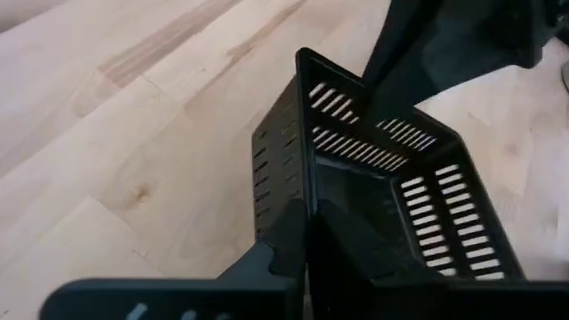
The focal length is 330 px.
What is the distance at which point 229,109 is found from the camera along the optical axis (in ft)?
0.92

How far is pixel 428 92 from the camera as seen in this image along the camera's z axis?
15.8 cm

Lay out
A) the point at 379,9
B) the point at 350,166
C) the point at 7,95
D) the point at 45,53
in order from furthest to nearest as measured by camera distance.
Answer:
the point at 379,9 → the point at 45,53 → the point at 7,95 → the point at 350,166

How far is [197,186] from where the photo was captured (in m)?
0.24

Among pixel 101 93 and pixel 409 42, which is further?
pixel 101 93

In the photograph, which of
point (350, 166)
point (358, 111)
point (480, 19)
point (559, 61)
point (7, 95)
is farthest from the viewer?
point (559, 61)

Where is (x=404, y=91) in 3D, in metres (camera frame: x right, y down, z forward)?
(0.057, -0.033, 0.155)

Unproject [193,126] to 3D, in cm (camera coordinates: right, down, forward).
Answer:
(-7.4, -2.7, 26.2)

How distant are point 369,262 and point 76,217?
210 mm

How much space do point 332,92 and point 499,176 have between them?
302mm

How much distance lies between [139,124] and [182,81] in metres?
0.06

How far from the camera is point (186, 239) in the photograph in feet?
0.74

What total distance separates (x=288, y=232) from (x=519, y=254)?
0.34m

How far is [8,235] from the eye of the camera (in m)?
0.19

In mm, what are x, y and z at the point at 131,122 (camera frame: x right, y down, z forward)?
(-118, -29, 246)

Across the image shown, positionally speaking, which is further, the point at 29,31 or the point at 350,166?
the point at 29,31

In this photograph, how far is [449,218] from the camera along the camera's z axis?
0.641 ft

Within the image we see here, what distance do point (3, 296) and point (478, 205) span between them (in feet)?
0.90

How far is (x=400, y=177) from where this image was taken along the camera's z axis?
216mm

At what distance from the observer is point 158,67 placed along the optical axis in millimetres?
274

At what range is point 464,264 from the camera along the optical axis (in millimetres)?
184

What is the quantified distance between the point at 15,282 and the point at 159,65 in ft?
0.60

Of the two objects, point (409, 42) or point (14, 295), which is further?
point (14, 295)
